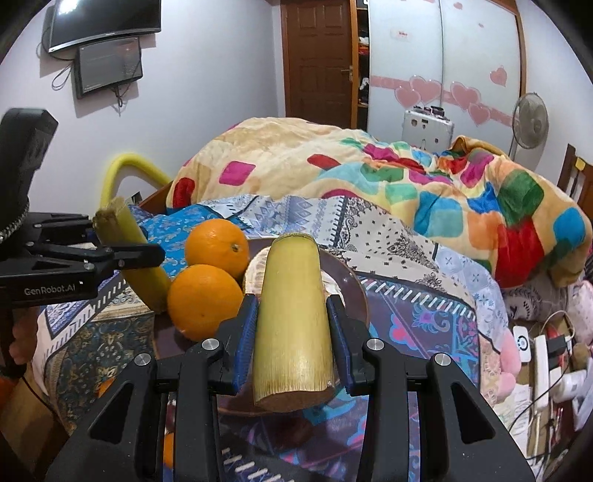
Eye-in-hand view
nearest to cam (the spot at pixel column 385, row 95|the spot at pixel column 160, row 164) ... the spot at pixel column 160, row 164
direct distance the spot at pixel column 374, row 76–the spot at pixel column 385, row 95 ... 18.7 cm
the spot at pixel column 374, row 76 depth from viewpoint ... 141.3 cm
